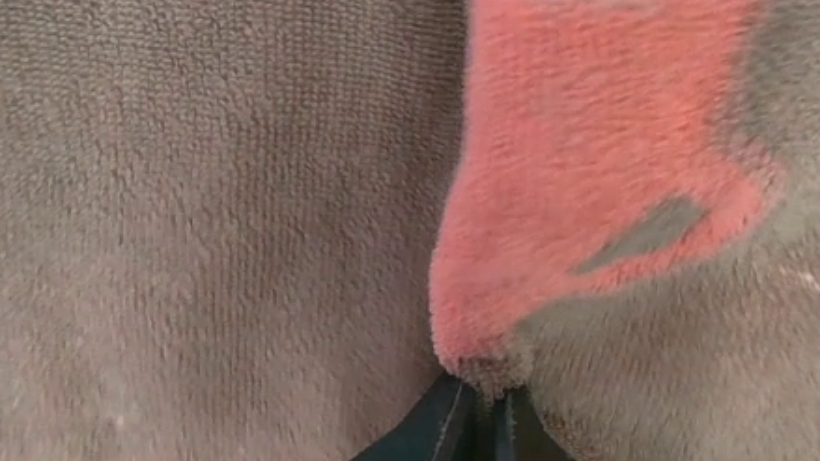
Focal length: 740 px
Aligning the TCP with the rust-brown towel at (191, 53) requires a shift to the left.
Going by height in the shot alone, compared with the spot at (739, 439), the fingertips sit higher.
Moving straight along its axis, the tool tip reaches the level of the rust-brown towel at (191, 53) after 0.038 meters.
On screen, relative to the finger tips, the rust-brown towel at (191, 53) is higher.
